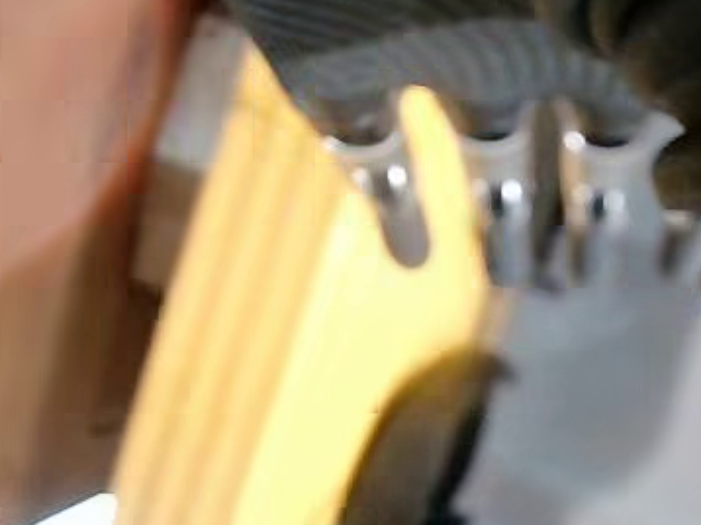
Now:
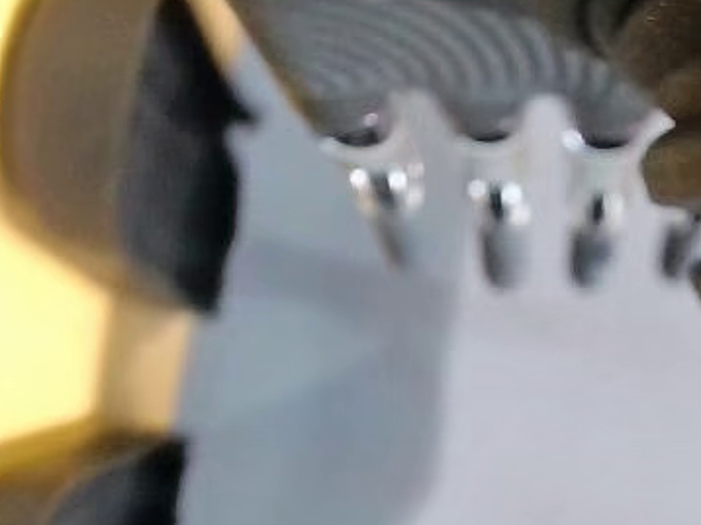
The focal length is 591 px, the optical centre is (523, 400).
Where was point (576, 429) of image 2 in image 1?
out of view
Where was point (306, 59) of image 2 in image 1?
on the gripper
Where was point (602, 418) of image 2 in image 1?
out of view
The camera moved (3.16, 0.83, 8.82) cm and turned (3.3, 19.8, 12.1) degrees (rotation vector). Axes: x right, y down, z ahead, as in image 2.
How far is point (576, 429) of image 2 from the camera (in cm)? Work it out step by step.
Same point in image 1: out of view, so can't triangulate
Depth by eye ≈ 80.6 cm
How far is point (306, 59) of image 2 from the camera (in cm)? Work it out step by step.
Same point in image 1: it moves with the camera, so can't triangulate
Depth by eye ≈ 8.8 cm
